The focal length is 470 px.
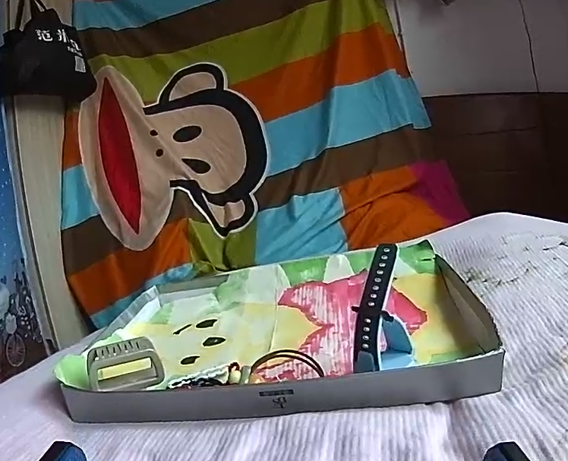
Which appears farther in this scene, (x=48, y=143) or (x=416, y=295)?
(x=48, y=143)

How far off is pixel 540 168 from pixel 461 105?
376 mm

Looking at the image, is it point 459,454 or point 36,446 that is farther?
point 36,446

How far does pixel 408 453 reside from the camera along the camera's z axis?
22.9cm

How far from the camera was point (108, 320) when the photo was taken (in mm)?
1443

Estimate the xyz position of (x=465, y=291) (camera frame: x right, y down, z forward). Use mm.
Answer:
(168, 52, 406)

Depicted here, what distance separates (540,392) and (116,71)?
170.1cm

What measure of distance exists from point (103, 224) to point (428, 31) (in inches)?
55.16

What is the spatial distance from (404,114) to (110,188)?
1026 millimetres

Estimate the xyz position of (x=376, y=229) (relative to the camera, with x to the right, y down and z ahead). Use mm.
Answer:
(262, -6, 1319)

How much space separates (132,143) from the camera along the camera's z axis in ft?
5.03

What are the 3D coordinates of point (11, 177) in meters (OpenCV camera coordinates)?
(-0.808, -0.191, 1.228)

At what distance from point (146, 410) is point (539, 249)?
0.43m

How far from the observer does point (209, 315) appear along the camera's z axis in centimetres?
50.9

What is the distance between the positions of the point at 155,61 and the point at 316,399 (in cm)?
166.5

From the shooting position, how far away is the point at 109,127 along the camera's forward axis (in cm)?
154.1

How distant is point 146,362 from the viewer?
351mm

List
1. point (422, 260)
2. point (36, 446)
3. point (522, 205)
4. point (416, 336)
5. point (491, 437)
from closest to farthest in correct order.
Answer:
1. point (491, 437)
2. point (36, 446)
3. point (416, 336)
4. point (422, 260)
5. point (522, 205)

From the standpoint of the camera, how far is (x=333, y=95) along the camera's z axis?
1.57m

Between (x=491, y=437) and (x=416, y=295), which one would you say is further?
(x=416, y=295)

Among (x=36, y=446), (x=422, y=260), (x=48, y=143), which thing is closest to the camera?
(x=36, y=446)

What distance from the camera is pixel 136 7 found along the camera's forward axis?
167.0 cm

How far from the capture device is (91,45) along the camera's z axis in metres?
1.59
